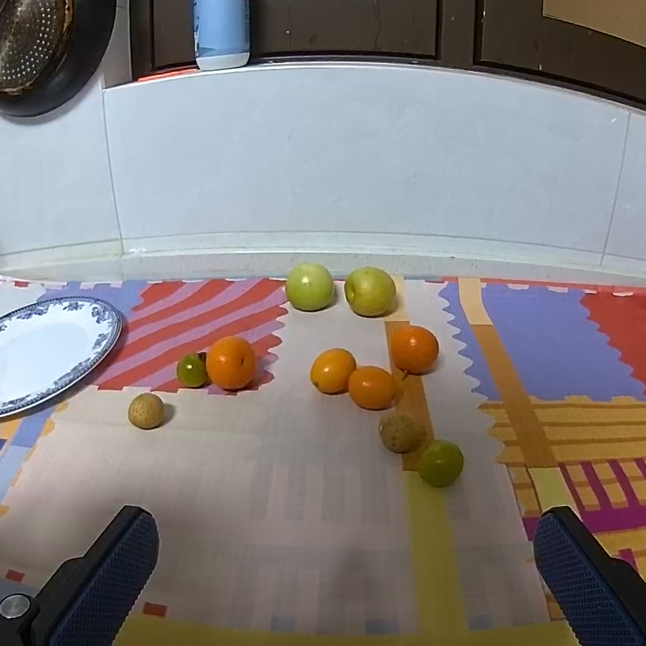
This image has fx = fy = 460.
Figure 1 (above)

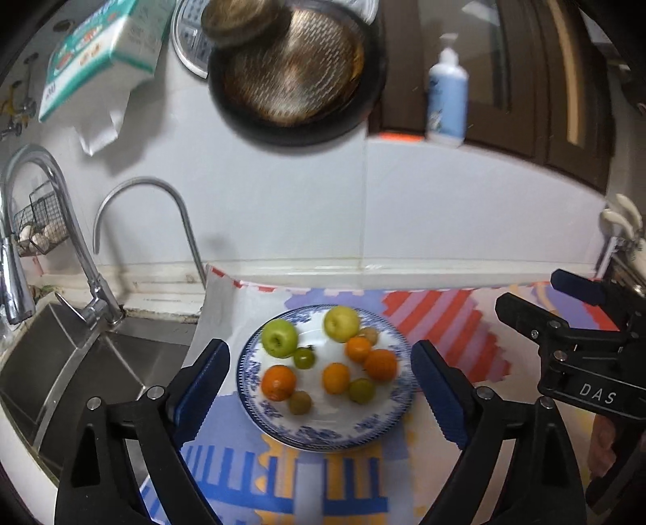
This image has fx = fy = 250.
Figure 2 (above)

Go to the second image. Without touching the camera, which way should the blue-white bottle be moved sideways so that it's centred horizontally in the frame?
left
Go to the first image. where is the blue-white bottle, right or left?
left
